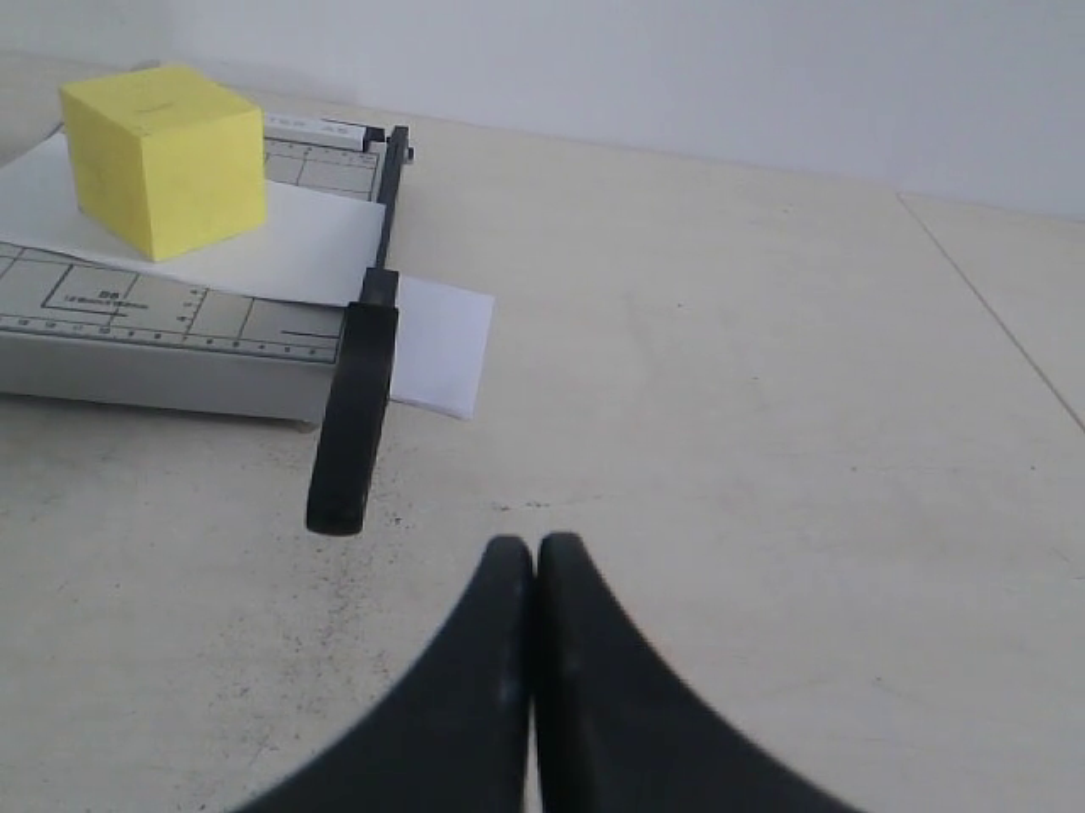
The true width of the yellow cube is 8.5 cm.
The camera sees the white paper at a depth of 40.1 cm.
The range from the camera to the yellow cube is 35.5 cm.
The segment joining the black cutter blade @ x=358, y=381 and the yellow cube @ x=165, y=160 has a length of 14.5 cm.
